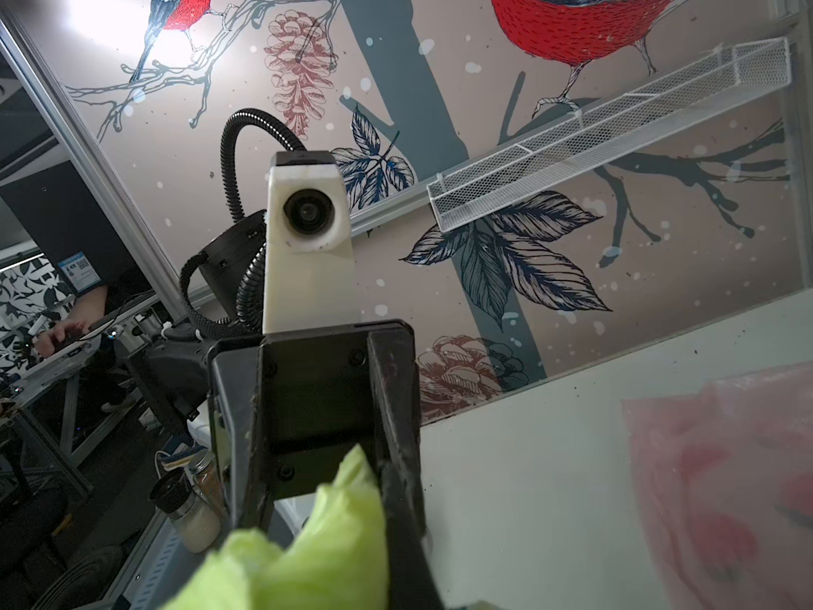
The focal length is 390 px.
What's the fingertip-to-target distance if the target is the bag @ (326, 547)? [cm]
The gap is 2.8 cm.
